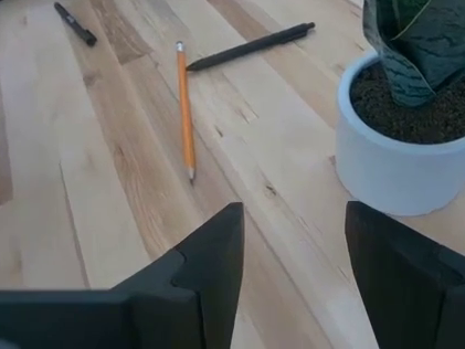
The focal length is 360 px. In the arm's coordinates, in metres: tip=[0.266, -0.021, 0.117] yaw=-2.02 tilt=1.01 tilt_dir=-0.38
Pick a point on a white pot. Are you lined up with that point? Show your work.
White pot: pixel (403, 177)
Going straight down, the gripper lands at: (307, 318)
Offset right in the image ≈ 0.064 m
Offset up in the image ≈ 0.066 m
Image right, in the arm's axes = (cos(yaw), sin(yaw)) = (cos(-2.02), sin(-2.02)) = (-0.434, -0.901)
Image up, in the arm's axes = (-sin(yaw), cos(yaw)) = (0.901, -0.434)
Move = offset right × image right + offset up × image up = 0.064 × (-0.434, -0.901) + 0.066 × (0.901, -0.434) = (0.032, -0.086) m
Goal = tip + move = (0.266, -0.021) + (0.032, -0.086) = (0.298, -0.107) m
Distance to move = √(0.032² + (-0.086)²) = 0.092 m
Lined up (within 0.02 m)? 0.092 ≥ 0.02, so no
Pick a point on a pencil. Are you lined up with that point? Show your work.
Pencil: pixel (187, 123)
Going straight down, the gripper lands at: (307, 318)
Offset right in the image ≈ -0.097 m
Offset up in the image ≈ 0.169 m
Image right, in the arm's axes = (cos(yaw), sin(yaw)) = (cos(-2.02), sin(-2.02)) = (-0.434, -0.901)
Image up, in the arm's axes = (-sin(yaw), cos(yaw)) = (0.901, -0.434)
Move = offset right × image right + offset up × image up = -0.097 × (-0.434, -0.901) + 0.169 × (0.901, -0.434) = (0.194, 0.014) m
Goal = tip + move = (0.266, -0.021) + (0.194, 0.014) = (0.460, -0.007) m
Distance to move = √(0.194² + 0.014²) = 0.195 m
Lined up (within 0.02 m)? 0.195 ≥ 0.02, so no
